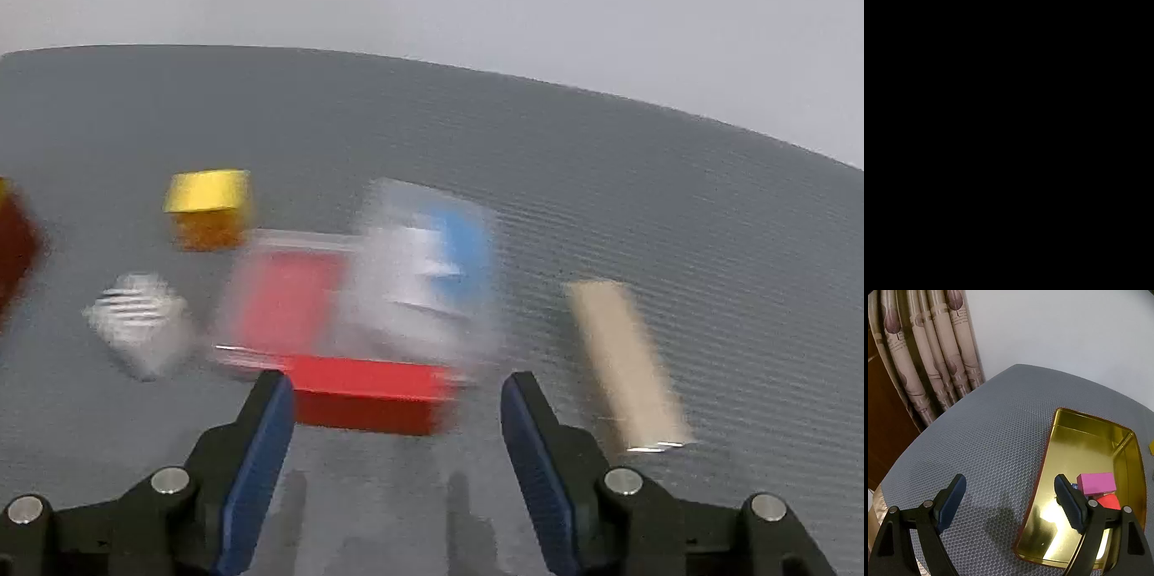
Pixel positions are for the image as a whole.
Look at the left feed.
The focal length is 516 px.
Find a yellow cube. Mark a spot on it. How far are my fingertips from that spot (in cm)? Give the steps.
Where the fingertips would meet: pixel (396, 384), depth ≈ 12.9 cm
Yellow cube: pixel (207, 205), depth ≈ 25.4 cm
Forward = object depth - fingertip depth = 25.4 - 12.9 = 12.5 cm
Right of the fingertips ≈ -9.7 cm
Down from the fingertips ≈ -5.6 cm
Distance = √(forward² + right² + down²) = √(12.5² + (-9.7)² + (-5.6)²) = 16.8 cm
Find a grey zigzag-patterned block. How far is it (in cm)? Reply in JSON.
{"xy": [141, 326], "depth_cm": 20.5}
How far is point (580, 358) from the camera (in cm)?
21.6
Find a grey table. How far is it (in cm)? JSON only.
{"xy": [779, 268], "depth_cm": 24.6}
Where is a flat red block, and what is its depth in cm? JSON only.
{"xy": [370, 393], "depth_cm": 18.1}
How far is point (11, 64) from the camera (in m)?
0.524
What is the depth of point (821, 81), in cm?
29.8
